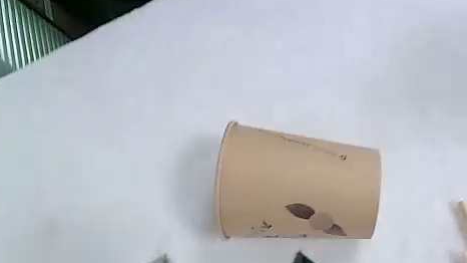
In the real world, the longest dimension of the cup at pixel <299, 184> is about 8.1 cm.
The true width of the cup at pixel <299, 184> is 5.4 cm.
